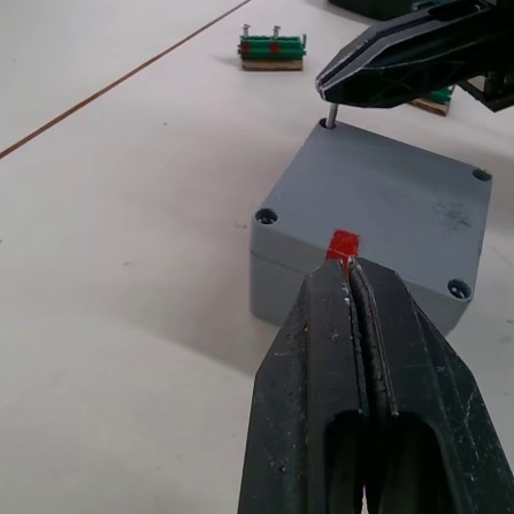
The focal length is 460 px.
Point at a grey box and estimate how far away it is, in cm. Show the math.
Location: (413, 202)
Opposite edges: (255, 214), (480, 251)
Size in pixels = sqrt((480 - 255)^2 + (251 - 214)^2) = 228 px
True size ≈ 7.9 cm
Depth = focal length * true size / size in pixels = 460 * 7.9 / 228 = 15.9 cm
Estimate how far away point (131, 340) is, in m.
0.18
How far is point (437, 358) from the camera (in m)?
0.07
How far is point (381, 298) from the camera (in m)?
0.07
